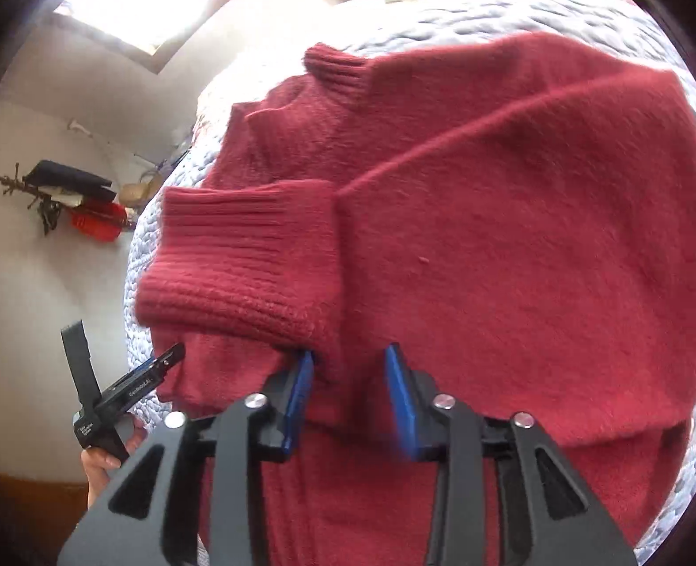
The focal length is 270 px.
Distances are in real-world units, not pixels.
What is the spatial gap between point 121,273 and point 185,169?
2.10 metres

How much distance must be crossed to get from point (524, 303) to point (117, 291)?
2.44 m

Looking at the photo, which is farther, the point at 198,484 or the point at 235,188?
the point at 235,188

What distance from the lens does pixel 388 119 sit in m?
0.12

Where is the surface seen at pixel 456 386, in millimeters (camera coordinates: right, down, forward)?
(50, 48, 111)

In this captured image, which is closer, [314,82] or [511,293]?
[511,293]

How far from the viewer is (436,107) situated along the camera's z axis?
0.359 feet

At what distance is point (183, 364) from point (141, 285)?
20.6 cm

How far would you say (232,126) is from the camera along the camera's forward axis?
19.5cm

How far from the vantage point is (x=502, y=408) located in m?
0.10

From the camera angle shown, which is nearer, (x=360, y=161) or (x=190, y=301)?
(x=190, y=301)

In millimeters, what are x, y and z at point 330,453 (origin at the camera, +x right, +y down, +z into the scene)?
(-10, 103, 141)

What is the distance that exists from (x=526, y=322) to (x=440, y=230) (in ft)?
0.19

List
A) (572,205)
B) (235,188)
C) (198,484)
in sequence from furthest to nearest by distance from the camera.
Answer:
(235,188) > (572,205) > (198,484)

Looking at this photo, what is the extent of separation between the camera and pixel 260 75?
0.71m

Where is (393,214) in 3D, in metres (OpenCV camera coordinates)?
(0.023, -0.034, 0.133)

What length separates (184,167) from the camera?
13.03 inches

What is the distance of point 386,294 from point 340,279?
0.95 inches

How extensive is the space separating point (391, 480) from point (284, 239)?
0.455 feet

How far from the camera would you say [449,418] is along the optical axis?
0.07m

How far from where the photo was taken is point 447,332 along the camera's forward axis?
116 mm

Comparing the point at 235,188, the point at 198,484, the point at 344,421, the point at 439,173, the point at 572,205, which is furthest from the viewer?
the point at 235,188

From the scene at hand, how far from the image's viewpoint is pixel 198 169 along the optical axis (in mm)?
265
